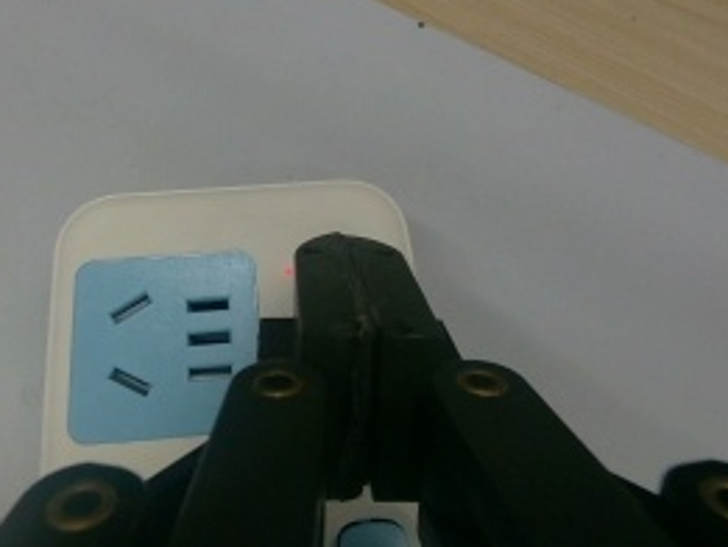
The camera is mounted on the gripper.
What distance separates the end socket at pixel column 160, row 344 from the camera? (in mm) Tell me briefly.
Roughly 106 millimetres.
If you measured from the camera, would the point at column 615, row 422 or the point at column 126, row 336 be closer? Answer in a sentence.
The point at column 126, row 336 is closer to the camera.
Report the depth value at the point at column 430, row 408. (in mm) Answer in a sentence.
Its depth is about 74 millimetres.
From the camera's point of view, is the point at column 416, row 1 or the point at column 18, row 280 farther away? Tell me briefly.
The point at column 416, row 1, I'd say.
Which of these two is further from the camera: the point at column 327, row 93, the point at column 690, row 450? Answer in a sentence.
The point at column 327, row 93 is the farther one.
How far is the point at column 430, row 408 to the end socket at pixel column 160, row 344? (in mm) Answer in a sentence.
It's about 55 millimetres.
